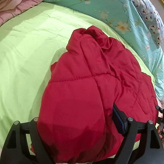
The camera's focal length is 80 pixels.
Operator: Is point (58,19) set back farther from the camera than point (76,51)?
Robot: Yes
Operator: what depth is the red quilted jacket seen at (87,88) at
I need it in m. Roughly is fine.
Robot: 0.10
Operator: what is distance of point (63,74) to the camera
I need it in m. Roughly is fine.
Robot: 0.10
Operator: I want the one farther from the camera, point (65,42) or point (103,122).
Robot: point (65,42)
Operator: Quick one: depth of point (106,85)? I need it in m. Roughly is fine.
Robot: 0.11
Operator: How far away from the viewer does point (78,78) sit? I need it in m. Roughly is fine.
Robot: 0.10
